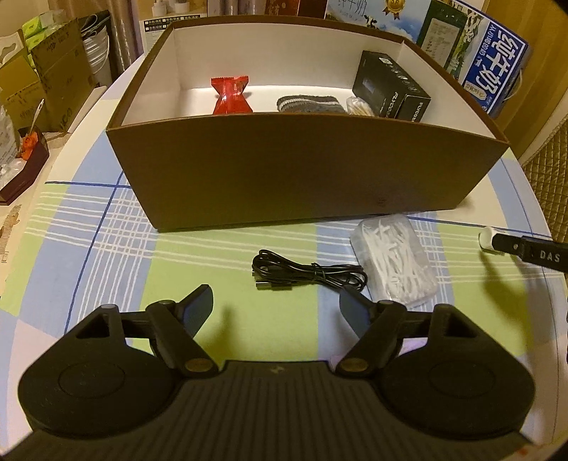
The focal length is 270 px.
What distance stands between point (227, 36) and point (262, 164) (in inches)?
9.61

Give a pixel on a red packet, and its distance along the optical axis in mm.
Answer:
[230, 96], 303 mm

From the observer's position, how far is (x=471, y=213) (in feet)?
0.91

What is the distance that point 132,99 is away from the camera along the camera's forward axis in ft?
0.53

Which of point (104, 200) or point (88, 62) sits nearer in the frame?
point (104, 200)

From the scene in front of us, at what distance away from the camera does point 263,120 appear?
0.14 m

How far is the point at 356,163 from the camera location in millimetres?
184

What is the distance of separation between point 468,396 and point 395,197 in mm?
216

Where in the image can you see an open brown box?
(301, 170)

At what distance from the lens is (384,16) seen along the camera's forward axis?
0.33 meters

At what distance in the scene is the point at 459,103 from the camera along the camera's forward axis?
233 mm

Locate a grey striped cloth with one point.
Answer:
(311,104)

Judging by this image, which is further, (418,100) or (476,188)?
(476,188)

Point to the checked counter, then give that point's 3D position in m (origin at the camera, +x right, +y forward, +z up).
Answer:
(106, 248), at (-0.163, 0.214, -0.023)

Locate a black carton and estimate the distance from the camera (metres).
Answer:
[390, 92], 0.283 metres

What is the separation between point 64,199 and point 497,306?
51.8 centimetres

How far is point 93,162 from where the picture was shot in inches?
10.47

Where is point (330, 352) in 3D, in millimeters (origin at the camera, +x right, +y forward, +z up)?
(42, 188, -100)

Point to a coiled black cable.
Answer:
[305,275]

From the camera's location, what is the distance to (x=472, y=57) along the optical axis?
14.07 inches

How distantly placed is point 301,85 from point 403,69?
160 millimetres

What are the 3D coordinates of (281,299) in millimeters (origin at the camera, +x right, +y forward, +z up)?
(3, 209, -60)

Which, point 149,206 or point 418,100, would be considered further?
point 418,100
